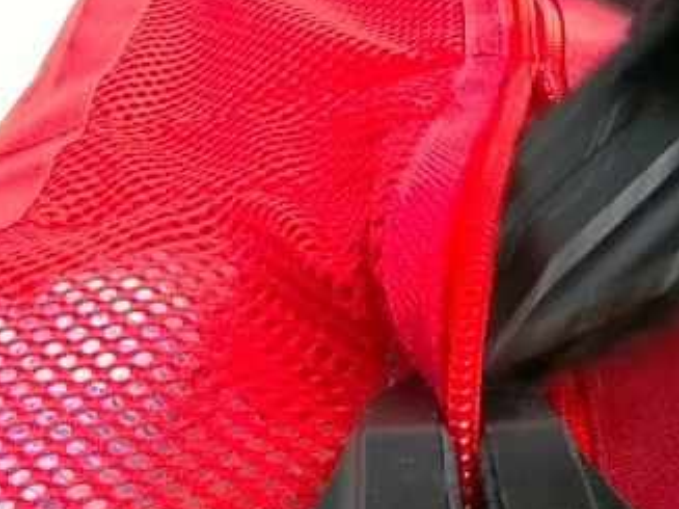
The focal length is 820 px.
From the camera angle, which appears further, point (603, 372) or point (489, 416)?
point (603, 372)

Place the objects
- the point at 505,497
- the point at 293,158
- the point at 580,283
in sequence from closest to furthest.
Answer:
the point at 505,497, the point at 580,283, the point at 293,158

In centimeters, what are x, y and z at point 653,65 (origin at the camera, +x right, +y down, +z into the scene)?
(4.3, -2.6, 11.2)

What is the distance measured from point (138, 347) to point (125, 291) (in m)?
0.014

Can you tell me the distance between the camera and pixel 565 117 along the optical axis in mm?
111

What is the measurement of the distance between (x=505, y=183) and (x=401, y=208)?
0.014 m

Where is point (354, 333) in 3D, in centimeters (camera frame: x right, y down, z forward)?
(0.2, 1.2, 12.1)

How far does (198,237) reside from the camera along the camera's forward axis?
150 mm

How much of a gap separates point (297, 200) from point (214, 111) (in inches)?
1.91

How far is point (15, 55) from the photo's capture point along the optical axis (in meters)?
0.271

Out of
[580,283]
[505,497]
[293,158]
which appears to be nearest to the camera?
[505,497]

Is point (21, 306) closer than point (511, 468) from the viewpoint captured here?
No

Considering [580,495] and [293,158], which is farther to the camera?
[293,158]

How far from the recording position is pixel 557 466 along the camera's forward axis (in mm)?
68

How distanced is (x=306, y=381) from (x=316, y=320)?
0.011 metres

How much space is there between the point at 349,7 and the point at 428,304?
0.139 m

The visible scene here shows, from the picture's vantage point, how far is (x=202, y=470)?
0.350 ft

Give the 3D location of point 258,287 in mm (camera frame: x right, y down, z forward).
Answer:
(-13, 6, 135)

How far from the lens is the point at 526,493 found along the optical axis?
0.065 m

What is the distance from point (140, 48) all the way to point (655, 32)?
14.0 cm

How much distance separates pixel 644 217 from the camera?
0.105 meters

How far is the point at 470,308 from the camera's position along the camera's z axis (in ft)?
0.277

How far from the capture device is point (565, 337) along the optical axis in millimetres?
105
